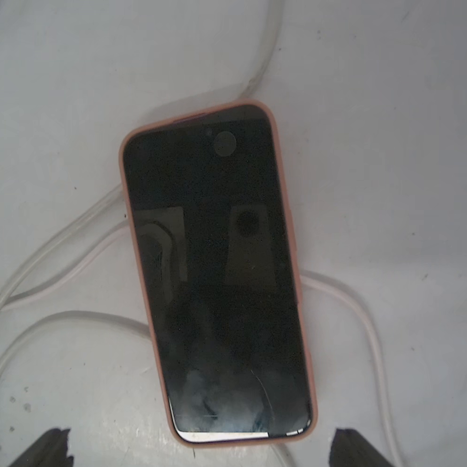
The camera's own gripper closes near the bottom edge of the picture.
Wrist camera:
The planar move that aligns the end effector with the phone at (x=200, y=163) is 2 mm left and 63 mm up.
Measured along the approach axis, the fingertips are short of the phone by 85 mm.
